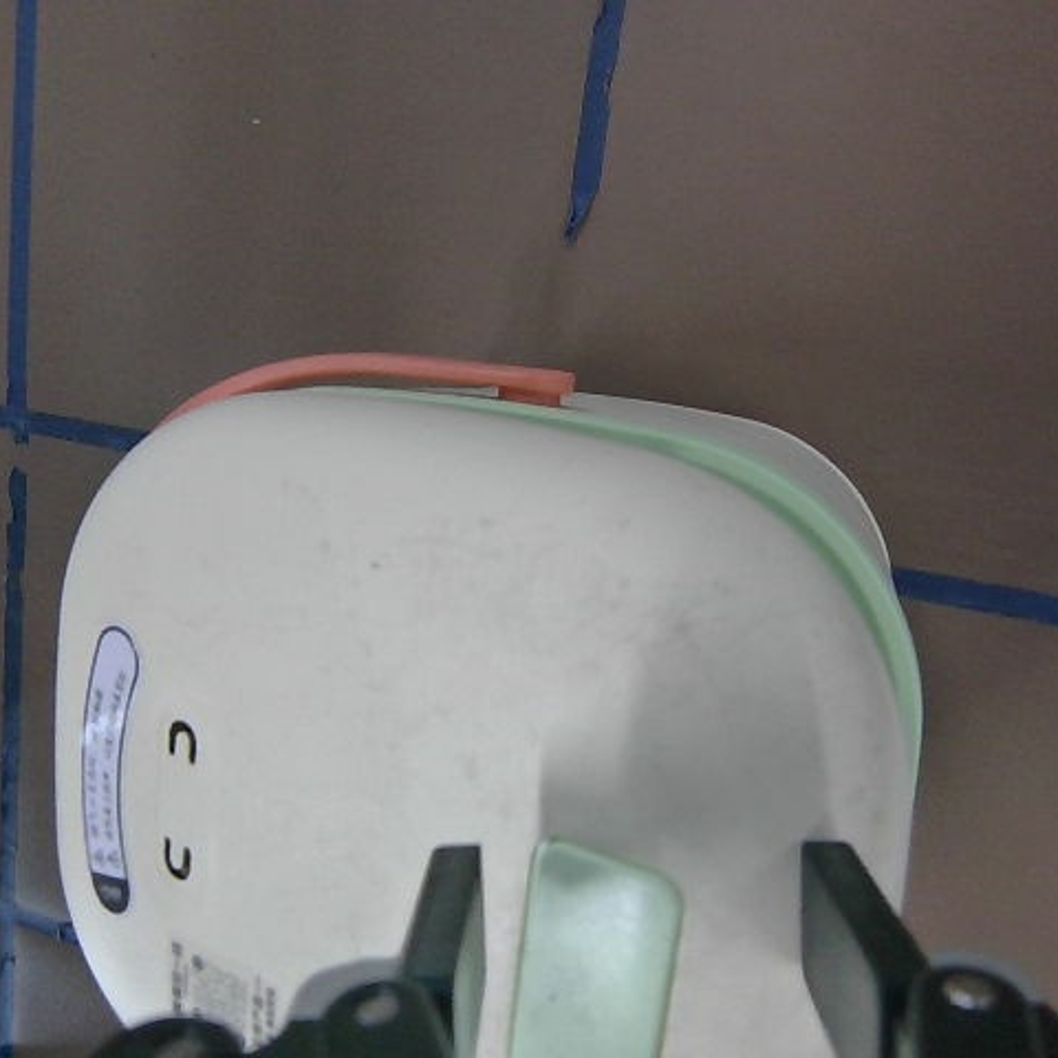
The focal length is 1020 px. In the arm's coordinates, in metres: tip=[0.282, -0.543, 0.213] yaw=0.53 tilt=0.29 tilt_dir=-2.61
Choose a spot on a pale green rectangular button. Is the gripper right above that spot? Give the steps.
Pale green rectangular button: at (598, 955)
Where the gripper would land: (676, 835)
Error right in the image ≈ -0.013 m
Error up in the image ≈ -0.022 m
Image right, in the arm's axes = (cos(yaw), sin(yaw)) = (cos(0.53), sin(0.53)) = (0.863, 0.506)
Image up, in the arm's axes = (-sin(yaw), cos(yaw)) = (-0.506, 0.863)
Move = error right × image right + error up × image up = -0.013 × (0.863, 0.506) + (-0.022) × (-0.506, 0.863) = (0.000, -0.026) m
Target = tip + move = (0.282, -0.543) + (0.000, -0.026) = (0.282, -0.569) m
Length of the move = √(0.000² + (-0.026)²) = 0.026 m
Lined up (within 0.02 m)? 0.026 ≥ 0.02, so no
